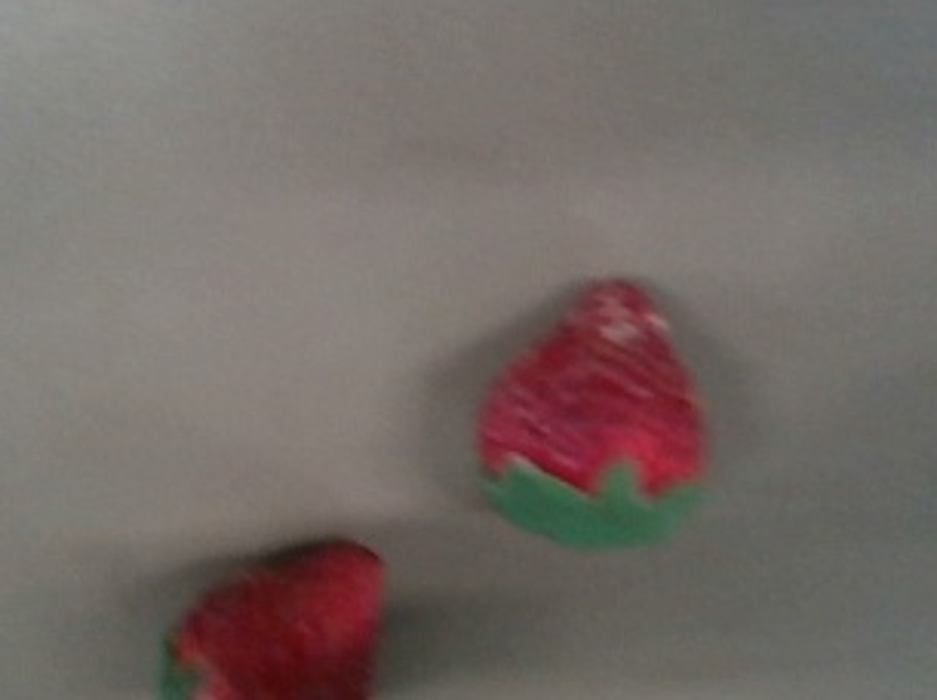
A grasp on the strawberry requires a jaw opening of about 3.2cm.
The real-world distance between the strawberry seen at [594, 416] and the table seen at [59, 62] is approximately 8.7cm.
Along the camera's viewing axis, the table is 16.3cm out.
